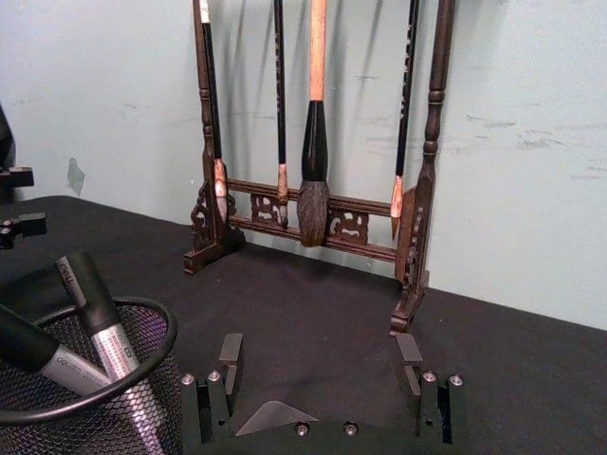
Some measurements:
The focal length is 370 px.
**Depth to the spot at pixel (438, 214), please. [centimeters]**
Somewhere near 38.2 cm.

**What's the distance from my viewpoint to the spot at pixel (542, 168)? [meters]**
Its depth is about 0.321 m.

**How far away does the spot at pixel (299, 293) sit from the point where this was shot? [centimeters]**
40.3 cm from the camera.

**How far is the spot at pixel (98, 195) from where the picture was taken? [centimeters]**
Roughly 71.9 cm.

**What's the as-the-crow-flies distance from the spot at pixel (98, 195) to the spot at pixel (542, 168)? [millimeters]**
~722 mm

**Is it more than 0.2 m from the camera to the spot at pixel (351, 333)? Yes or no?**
yes

